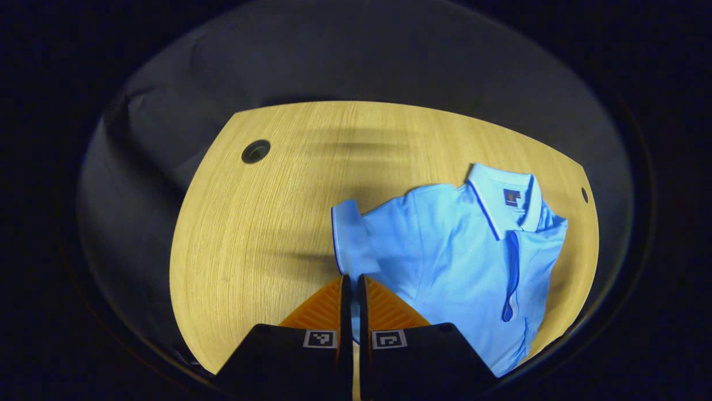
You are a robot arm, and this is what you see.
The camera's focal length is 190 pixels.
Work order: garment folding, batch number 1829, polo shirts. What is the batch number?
The batch number is 1829.
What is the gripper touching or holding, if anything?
Apparently the blue shirt's sleeve
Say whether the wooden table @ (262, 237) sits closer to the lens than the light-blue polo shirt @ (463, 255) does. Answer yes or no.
no
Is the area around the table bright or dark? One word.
Dark
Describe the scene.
A blue collared shirt lies on a light wooden table with dark round holes near its corners. A gripper with black and orange fingers and two square markers reaches in from the bottom. The area around the table is dark.
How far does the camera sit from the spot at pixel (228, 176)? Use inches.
10.7 inches
